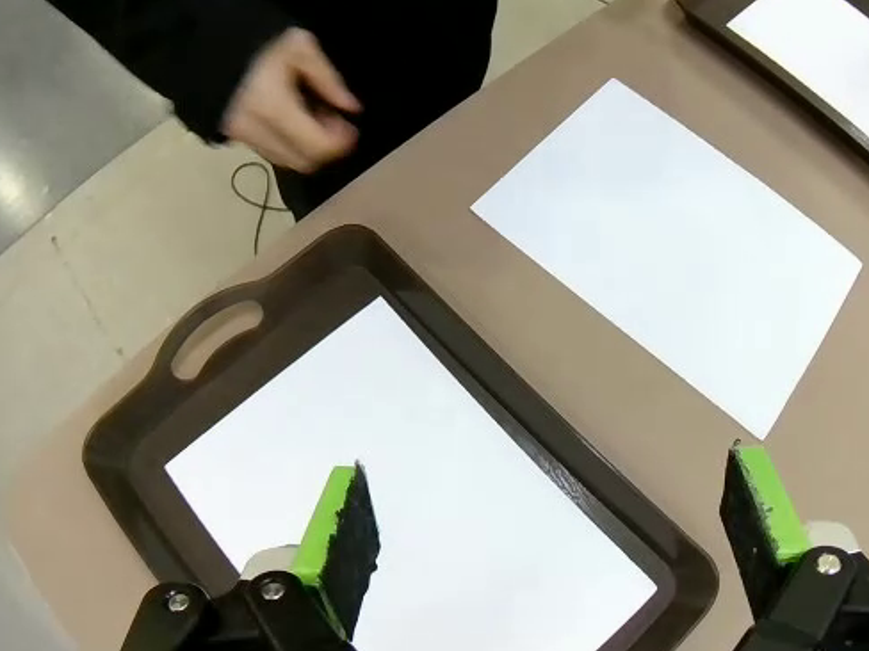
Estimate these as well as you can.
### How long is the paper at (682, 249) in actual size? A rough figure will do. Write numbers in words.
thirty centimetres

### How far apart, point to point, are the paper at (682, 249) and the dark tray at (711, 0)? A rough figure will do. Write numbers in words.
thirty-four centimetres

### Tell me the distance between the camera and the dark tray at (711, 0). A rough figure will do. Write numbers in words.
sixty-seven centimetres

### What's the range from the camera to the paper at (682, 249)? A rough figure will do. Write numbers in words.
fifty-three centimetres

